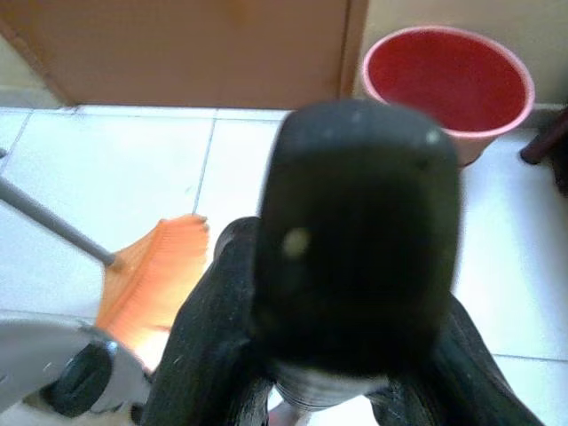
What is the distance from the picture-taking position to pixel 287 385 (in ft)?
0.27

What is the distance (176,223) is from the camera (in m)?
0.82

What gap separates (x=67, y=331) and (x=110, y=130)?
0.78m

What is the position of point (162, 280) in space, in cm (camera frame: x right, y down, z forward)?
(-25.9, 15.4, 76.2)

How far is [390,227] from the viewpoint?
0.07 metres

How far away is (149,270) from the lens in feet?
2.53

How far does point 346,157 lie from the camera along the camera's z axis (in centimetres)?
6.2

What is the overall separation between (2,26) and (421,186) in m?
1.11

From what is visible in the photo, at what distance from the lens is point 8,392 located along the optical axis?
290 millimetres

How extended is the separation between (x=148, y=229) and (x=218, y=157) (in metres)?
0.25

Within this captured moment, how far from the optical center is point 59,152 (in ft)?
3.27

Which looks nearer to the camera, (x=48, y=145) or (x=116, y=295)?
(x=116, y=295)

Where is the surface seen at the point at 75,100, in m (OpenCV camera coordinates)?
(-0.620, -0.317, 1.059)

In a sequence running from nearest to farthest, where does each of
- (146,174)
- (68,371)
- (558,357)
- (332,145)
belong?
(332,145) → (68,371) → (558,357) → (146,174)

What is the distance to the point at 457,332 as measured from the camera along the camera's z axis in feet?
0.23

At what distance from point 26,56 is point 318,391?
1144 millimetres

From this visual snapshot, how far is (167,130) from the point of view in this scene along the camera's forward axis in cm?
98.8

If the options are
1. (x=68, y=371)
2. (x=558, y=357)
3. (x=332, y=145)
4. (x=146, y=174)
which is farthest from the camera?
(x=146, y=174)

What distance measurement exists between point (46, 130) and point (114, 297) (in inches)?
23.69

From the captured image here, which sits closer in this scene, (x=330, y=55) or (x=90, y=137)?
(x=330, y=55)

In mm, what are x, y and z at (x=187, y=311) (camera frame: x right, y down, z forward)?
(-19, 20, 68)

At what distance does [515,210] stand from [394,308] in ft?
3.10

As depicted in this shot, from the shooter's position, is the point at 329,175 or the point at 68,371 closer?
the point at 329,175
